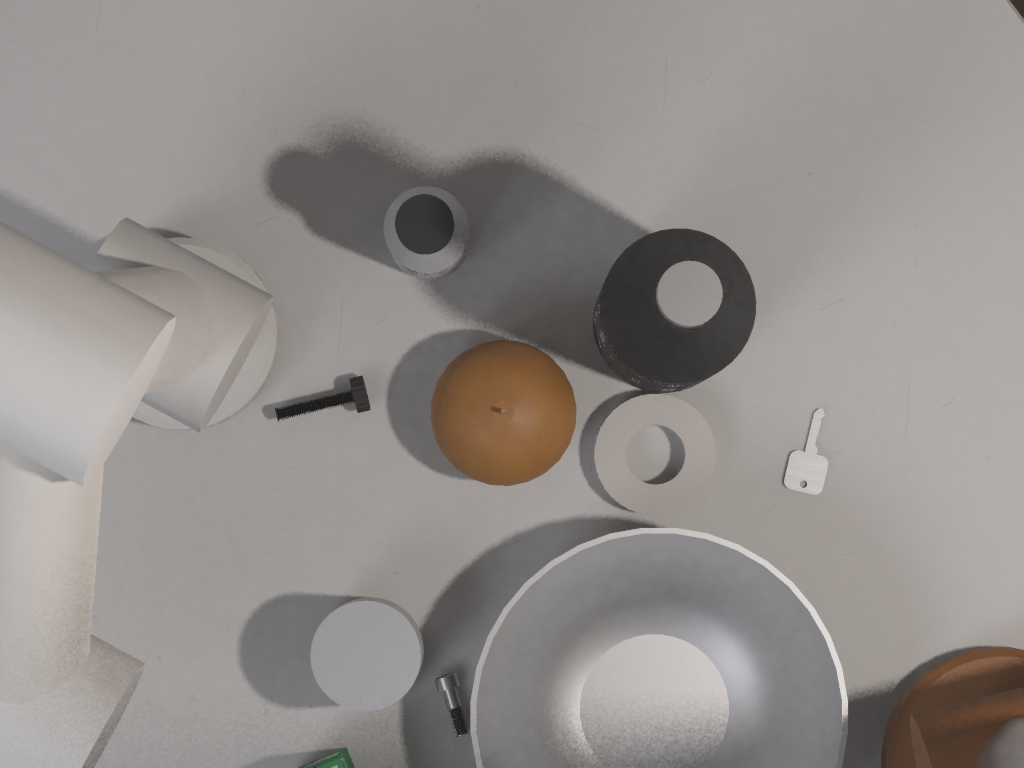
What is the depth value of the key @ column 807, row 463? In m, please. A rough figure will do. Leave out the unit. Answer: 2.0
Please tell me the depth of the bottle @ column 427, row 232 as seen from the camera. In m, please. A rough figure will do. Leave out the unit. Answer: 1.9
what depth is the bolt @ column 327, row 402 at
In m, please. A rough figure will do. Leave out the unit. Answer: 2.0
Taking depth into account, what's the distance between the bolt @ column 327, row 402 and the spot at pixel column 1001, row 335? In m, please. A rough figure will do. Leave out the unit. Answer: 0.4
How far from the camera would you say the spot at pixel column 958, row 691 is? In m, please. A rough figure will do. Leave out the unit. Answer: 2.0
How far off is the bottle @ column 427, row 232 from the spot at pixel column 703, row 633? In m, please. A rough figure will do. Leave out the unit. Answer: 0.3
